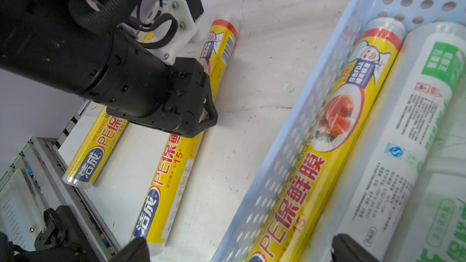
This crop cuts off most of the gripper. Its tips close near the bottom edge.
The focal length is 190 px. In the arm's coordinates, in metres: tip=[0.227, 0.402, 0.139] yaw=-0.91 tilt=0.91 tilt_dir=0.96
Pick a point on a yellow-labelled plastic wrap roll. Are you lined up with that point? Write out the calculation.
Yellow-labelled plastic wrap roll: pixel (275, 253)
Going straight down, the gripper lands at: (272, 236)
Offset right in the picture ≈ 0.002 m
Offset up in the picture ≈ -0.013 m
Picture right, in the arm's axes = (cos(yaw), sin(yaw)) = (cos(-0.91), sin(-0.91)) = (0.614, -0.790)
Picture up, in the arm's axes = (-sin(yaw), cos(yaw)) = (0.790, 0.614)
Move = offset right · picture right + offset up · picture up = 0.002 · (0.614, -0.790) + (-0.013) · (0.790, 0.614) = (-0.009, -0.010) m
New position = tip + move = (0.227, 0.402) + (-0.009, -0.010) = (0.218, 0.392) m
Length of the move = √((-0.009)² + (-0.010)²) = 0.013 m
Lined up (within 0.02 m)? 0.013 < 0.02, so yes
